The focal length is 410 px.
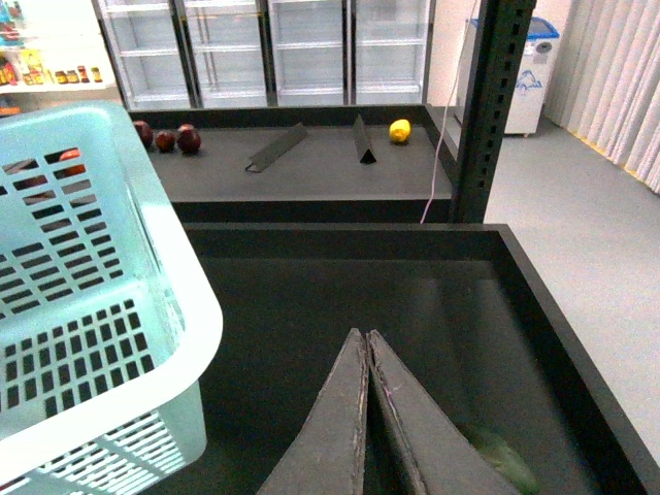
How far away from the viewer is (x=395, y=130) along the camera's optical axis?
1.295 metres

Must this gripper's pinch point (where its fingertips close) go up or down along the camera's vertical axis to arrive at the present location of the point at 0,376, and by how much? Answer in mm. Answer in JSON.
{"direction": "down", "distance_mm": 91}

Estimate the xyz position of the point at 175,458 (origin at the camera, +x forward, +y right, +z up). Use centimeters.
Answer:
(27.6, -10.4, -13.9)

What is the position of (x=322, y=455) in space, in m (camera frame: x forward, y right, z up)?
(0.062, -0.001, -0.031)

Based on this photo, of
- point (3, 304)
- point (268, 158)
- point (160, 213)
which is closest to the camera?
point (160, 213)

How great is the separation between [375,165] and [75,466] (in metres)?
1.054

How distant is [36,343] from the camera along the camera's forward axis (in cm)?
38.7

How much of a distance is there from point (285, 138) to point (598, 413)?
111.4 cm

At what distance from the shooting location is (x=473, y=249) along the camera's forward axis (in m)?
0.783

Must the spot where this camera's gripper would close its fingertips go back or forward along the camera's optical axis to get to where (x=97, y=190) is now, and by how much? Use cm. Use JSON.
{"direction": "forward", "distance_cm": 25.6}

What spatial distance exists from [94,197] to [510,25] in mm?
589

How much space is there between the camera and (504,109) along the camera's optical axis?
65.9 cm

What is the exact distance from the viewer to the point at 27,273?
371 mm

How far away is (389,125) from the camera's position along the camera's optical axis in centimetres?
145.0

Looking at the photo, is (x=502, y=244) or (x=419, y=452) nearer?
(x=419, y=452)

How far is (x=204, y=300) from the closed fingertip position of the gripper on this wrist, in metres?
0.116

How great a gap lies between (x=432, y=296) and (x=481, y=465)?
2.206ft

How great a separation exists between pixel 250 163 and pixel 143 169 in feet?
3.136

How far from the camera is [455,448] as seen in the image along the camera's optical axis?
0.064 meters

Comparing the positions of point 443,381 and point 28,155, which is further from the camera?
point 443,381

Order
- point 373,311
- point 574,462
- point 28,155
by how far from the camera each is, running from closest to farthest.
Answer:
point 28,155
point 574,462
point 373,311

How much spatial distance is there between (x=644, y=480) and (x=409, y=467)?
48.4cm

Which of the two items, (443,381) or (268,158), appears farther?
(268,158)

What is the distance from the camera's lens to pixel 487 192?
757 mm

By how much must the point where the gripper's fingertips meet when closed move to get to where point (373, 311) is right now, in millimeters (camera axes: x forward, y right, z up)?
(584, 65, -77)

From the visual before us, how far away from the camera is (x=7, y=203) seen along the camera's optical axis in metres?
0.335

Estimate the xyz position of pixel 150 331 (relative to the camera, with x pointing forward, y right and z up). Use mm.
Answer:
(389, -171, -75)
